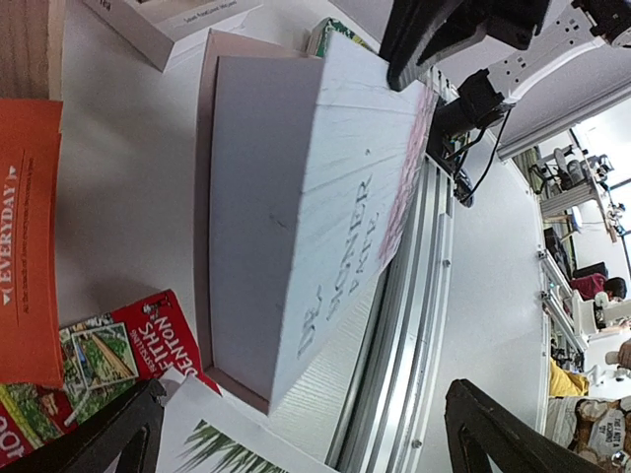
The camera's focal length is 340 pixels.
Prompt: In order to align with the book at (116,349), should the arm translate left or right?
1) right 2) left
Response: 2

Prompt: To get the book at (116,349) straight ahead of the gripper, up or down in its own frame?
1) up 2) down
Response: 2

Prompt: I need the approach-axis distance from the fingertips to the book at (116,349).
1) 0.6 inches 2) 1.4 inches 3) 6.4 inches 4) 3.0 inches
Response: 4

